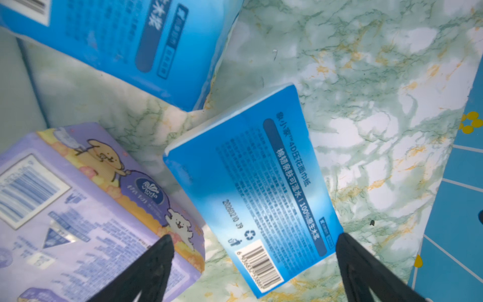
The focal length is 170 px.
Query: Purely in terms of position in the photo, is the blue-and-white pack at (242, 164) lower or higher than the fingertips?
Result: The blue-and-white pack at (242, 164) is higher in the photo.
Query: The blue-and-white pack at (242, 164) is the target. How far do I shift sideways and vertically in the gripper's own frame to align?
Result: Move the gripper 0.2 inches to the left and 1.4 inches up.
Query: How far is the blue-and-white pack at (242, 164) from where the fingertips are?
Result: I estimate 1.7 inches.
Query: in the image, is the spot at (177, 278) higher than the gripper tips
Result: No.
